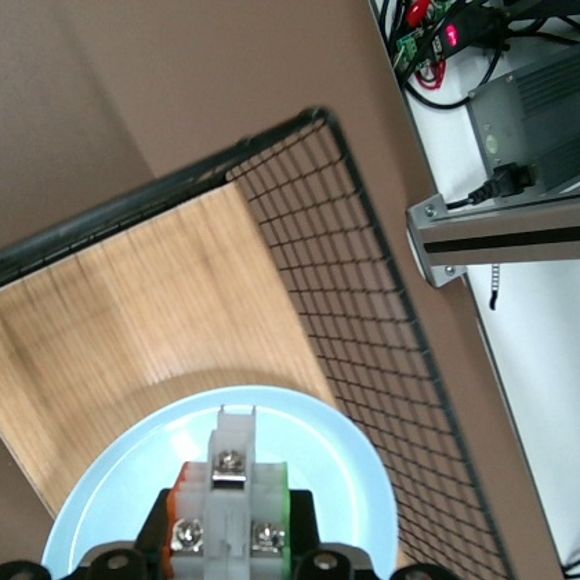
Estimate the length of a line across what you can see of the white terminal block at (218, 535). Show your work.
Actual size ≈ 2.8 cm
Endpoints: (171, 535), (289, 535)
Size in the image = 289 - 171 = 118 px
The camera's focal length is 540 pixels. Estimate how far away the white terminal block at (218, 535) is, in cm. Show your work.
Depth = focal length · actual size / size in the image = 540 · 2.8 / 118 = 12.8 cm
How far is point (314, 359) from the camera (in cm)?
29.1
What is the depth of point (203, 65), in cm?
41.2
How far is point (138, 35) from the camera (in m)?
0.392
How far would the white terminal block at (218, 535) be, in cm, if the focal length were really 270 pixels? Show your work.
Depth = focal length · actual size / size in the image = 270 · 2.8 / 118 = 6.4 cm
